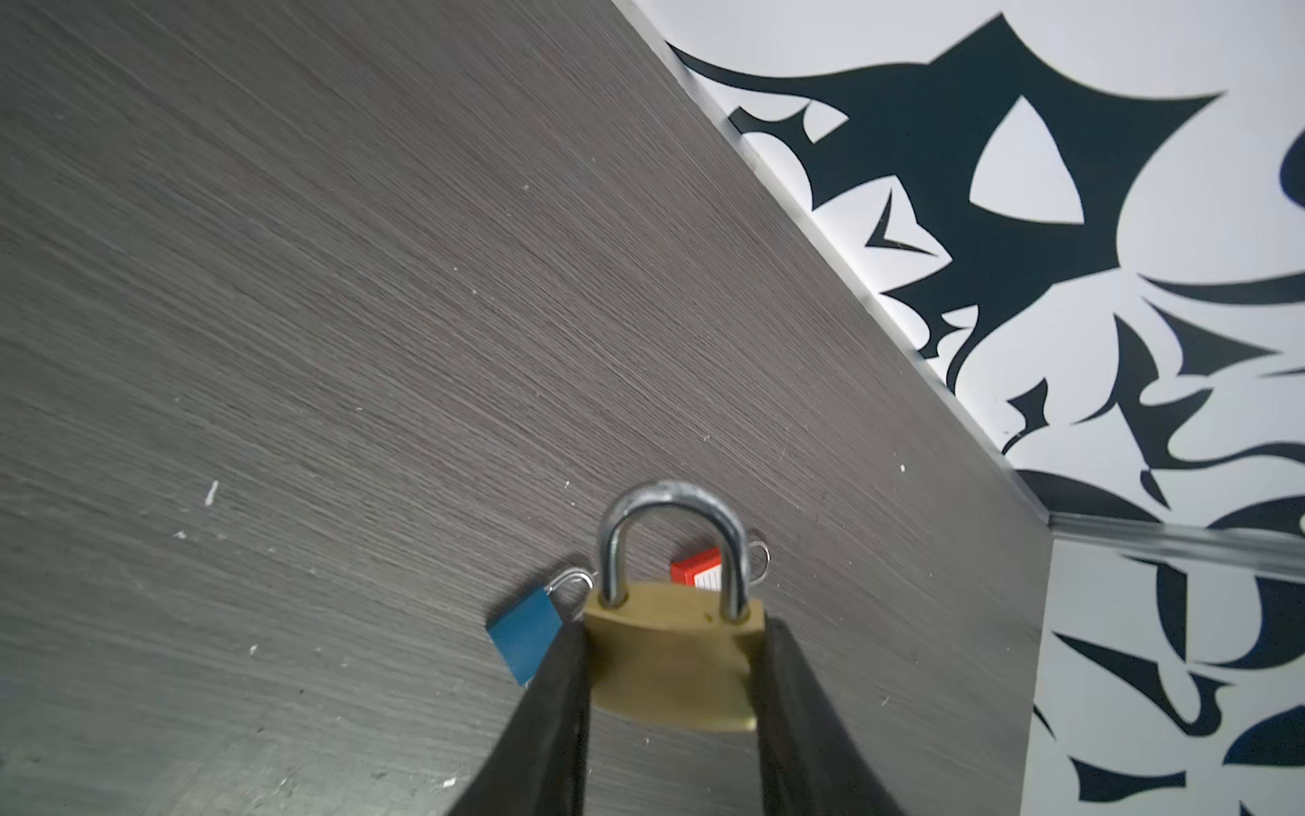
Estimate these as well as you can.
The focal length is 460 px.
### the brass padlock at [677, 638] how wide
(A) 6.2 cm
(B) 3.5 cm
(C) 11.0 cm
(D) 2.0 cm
B

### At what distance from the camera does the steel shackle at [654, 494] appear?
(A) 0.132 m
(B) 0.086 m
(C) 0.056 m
B

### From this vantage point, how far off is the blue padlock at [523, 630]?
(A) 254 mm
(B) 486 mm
A

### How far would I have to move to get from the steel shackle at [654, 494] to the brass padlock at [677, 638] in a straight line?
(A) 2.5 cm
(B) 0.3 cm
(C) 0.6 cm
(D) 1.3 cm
A

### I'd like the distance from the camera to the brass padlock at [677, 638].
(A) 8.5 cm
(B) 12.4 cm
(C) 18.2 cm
A

